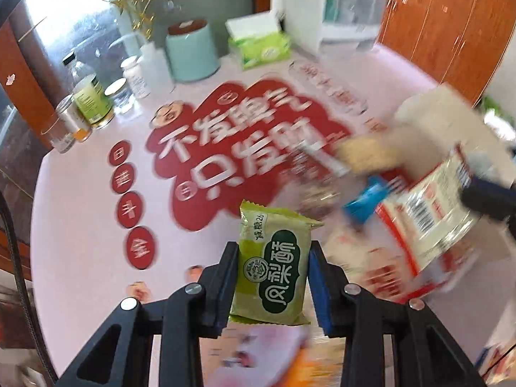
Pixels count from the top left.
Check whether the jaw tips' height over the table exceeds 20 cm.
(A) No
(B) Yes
(A)
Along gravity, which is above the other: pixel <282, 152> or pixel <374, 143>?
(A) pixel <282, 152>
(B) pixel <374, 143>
(B)
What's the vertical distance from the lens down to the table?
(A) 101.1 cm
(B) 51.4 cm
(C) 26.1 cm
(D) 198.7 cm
(C)
